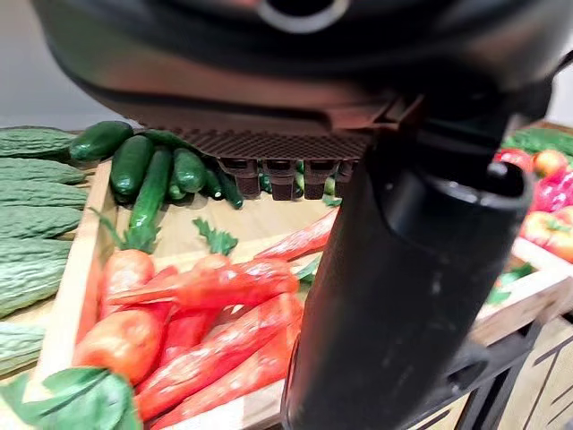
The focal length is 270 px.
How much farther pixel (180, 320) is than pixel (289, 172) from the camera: 7 centimetres.
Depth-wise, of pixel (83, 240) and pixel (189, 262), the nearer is pixel (83, 240).
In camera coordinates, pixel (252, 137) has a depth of 7 centimetres.
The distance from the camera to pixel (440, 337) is 6 centimetres.
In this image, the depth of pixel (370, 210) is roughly 5 centimetres.
